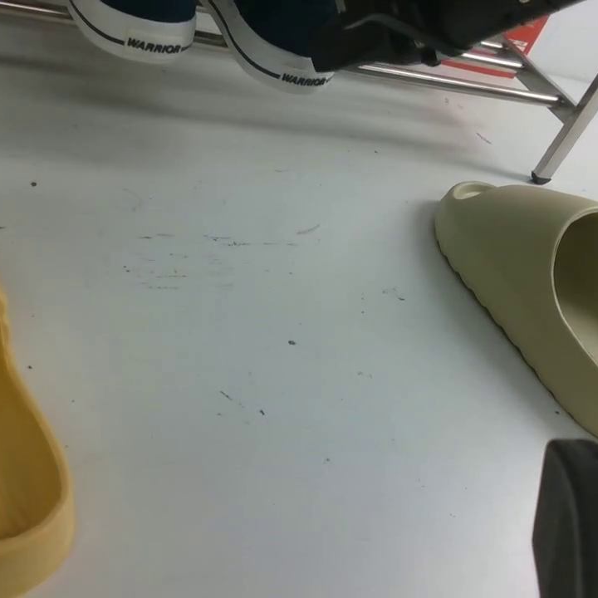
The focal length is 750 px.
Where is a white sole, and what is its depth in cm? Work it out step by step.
Location: (142, 40)
Endpoints: (77, 25), (192, 41)
Size in the image = √((192 - 77)² + (41 - 25)²) = 116 px
Real size ≈ 6.5 cm
Depth = focal length × real size / size in the image = 750 × 6.5 / 116 = 42.0 cm
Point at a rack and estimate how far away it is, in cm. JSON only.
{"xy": [497, 55], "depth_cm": 72.3}
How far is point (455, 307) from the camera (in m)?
0.507
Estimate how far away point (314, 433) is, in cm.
37.8
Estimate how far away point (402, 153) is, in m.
0.646
